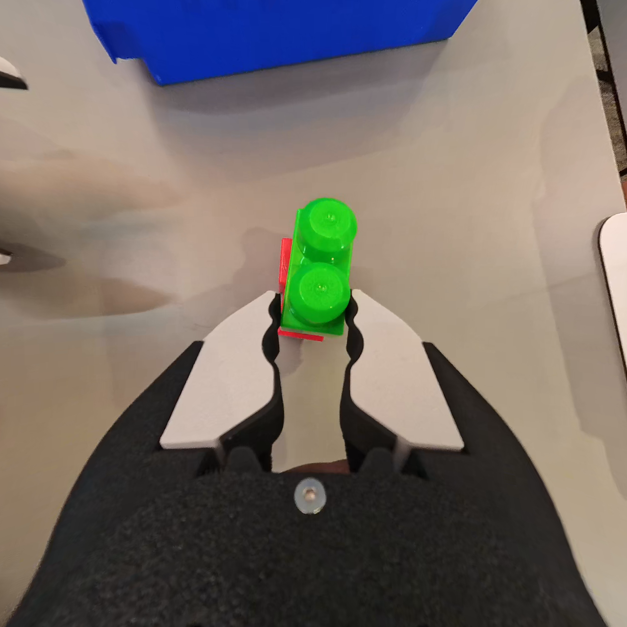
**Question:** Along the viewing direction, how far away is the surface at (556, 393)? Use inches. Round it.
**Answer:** 9

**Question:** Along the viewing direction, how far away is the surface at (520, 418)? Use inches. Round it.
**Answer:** 9

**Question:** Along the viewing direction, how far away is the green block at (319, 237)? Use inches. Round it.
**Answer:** 5

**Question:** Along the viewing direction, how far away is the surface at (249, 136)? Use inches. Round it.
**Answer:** 8

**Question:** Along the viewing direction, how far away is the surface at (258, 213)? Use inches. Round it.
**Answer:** 8

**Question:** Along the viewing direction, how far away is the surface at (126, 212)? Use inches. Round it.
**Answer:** 8

